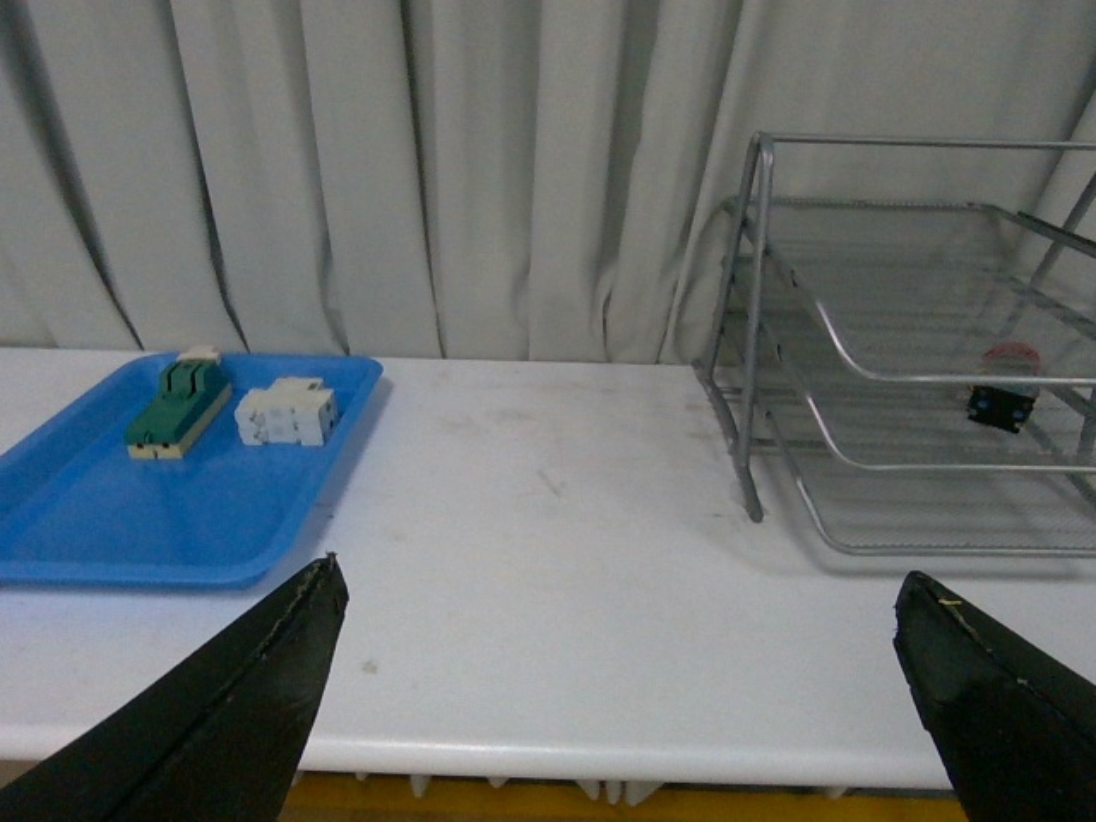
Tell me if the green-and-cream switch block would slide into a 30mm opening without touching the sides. no
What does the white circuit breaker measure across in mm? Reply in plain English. Edge to edge, the white circuit breaker spans 88mm.
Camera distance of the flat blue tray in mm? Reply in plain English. The range from the camera to the flat blue tray is 534mm.
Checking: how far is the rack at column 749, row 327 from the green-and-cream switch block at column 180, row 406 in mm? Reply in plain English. The 3D distance between the rack and the green-and-cream switch block comes to 506mm.
